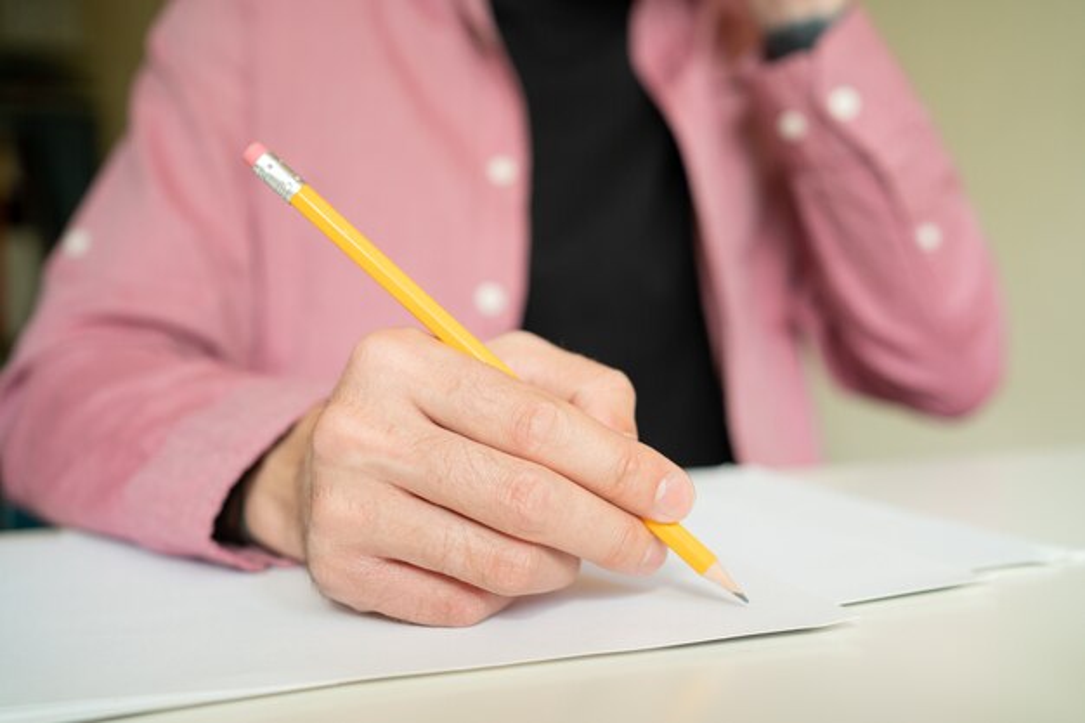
Find the depth of the pencil at pixel (439, 323).
=> I'd estimate 345 mm.
Find the depth of the surface at (489, 413).
=> I'd estimate 329 mm.
Find the depth of the surface at (938, 590).
=> I'd estimate 364 mm.
Find the depth of the surface at (493, 573).
=> I'd estimate 333 mm.
Find the depth of the surface at (78, 503).
=> I'd estimate 442 mm.
Give the 3D distance separating the pencil at pixel (439, 323) and the surface at (938, 590).
=> They're about 150 mm apart.
The surface at (489, 413) to the surface at (493, 573), how far?
=> They're about 39 mm apart.
